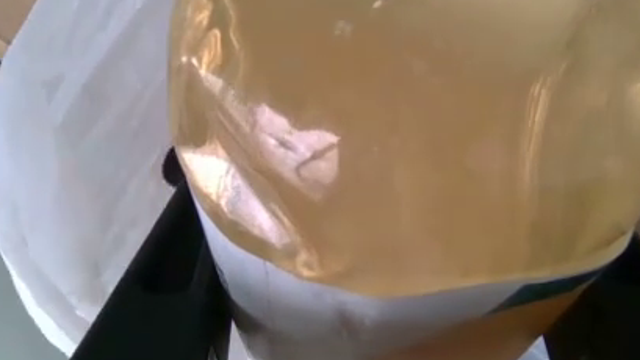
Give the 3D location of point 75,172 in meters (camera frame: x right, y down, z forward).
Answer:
(-0.139, -0.004, 0.292)

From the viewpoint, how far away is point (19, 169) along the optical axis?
256 mm

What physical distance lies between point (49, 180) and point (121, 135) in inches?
2.10

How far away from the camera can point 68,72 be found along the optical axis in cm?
27.0

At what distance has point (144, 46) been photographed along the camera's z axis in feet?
0.99

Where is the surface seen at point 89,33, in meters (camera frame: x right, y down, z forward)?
(-0.124, -0.079, 0.274)

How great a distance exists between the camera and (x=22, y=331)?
52.89 inches

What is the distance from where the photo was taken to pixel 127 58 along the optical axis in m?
0.30

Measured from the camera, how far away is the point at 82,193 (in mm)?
299

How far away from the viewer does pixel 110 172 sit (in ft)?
1.04

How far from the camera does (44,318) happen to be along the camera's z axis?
234 millimetres
